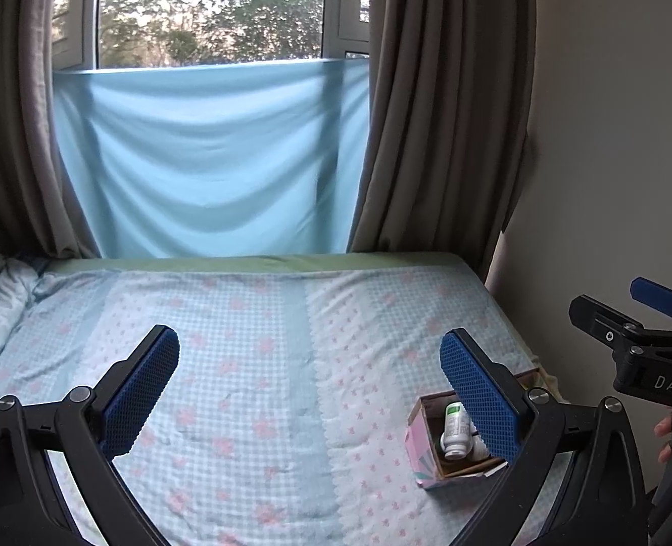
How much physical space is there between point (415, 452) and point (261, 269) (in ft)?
2.20

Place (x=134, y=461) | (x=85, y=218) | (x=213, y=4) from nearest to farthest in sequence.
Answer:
(x=134, y=461) < (x=213, y=4) < (x=85, y=218)

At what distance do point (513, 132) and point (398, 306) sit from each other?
68.5 cm

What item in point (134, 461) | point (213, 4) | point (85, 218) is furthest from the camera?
point (85, 218)

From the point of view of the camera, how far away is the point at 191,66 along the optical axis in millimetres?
778

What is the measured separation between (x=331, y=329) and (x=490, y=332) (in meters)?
0.45

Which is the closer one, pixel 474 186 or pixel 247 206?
pixel 474 186

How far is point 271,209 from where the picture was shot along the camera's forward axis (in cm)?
114.1

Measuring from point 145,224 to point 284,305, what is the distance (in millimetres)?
718

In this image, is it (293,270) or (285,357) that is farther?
(293,270)

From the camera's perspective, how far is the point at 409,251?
1136 millimetres

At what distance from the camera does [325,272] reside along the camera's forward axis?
3.099 feet

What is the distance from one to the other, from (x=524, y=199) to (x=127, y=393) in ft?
3.77

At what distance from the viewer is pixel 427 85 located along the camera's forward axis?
0.75 m

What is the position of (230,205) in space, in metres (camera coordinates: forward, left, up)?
(1.099, 0.394, 0.250)

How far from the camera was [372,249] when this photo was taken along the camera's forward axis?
1.12m

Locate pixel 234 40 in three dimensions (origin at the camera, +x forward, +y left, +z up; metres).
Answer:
(0.778, 0.325, 0.763)

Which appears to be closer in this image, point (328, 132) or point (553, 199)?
point (553, 199)

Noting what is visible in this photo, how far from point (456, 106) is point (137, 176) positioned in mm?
1145

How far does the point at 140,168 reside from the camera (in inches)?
36.83

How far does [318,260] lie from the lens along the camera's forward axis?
1.00 metres

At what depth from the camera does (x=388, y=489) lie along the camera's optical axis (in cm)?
47.5

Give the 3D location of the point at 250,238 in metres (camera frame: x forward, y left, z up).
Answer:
(1.194, 0.336, 0.135)
